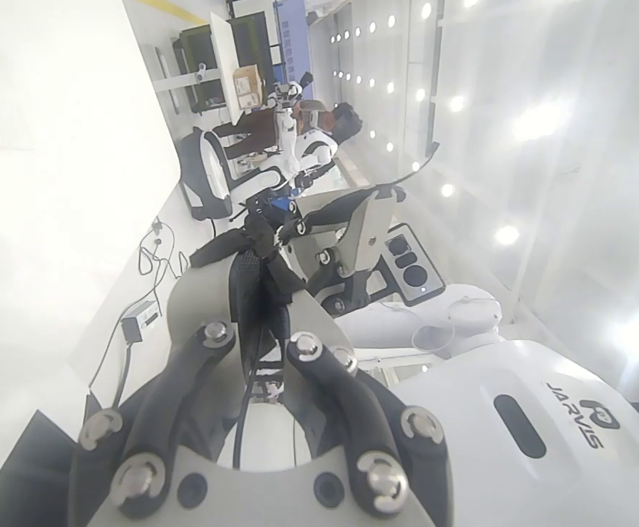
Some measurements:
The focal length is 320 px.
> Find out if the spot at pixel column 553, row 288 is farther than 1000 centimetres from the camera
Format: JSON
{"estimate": false}
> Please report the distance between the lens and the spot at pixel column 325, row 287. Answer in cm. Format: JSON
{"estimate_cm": 19.9}
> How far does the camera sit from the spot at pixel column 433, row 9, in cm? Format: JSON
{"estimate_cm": 528.4}
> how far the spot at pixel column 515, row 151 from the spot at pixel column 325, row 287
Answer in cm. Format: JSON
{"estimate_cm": 511.4}
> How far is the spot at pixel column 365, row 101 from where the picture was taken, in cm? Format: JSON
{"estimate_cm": 672.2}
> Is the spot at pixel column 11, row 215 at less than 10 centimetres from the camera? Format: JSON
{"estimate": false}
